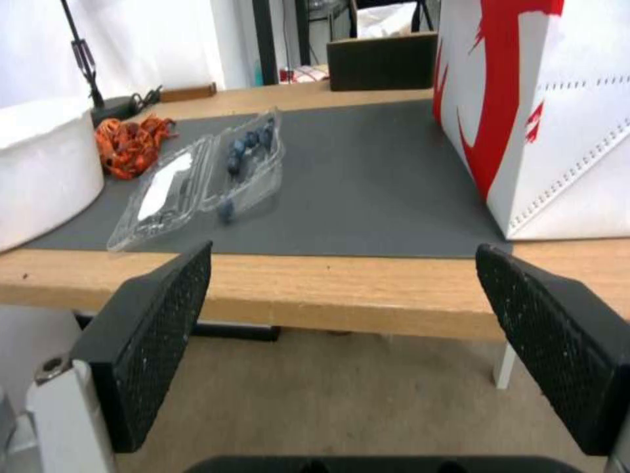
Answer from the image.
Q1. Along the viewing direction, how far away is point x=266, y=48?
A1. 95.4cm

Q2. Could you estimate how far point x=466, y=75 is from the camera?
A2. 32.0cm

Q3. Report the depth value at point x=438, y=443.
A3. 98.7cm

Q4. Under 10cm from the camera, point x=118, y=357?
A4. yes

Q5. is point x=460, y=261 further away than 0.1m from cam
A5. yes

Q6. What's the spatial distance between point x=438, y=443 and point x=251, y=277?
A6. 93.9cm

